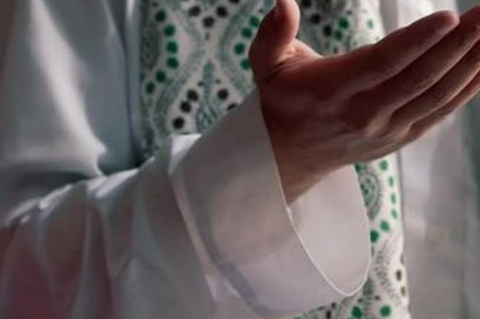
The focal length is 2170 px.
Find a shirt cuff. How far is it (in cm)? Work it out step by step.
Pixel: (265, 223)
Endpoints: (187, 139), (343, 298)
Apparent size = √((343 − 187)² + (298 − 139)²) = 223 px
Real size ≈ 15.0 cm
Distance = focal length × real size / apparent size = 2170 × 15.0 / 223 = 146.0 cm
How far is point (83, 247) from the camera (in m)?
1.500
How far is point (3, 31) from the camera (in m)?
1.586
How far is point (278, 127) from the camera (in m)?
1.429
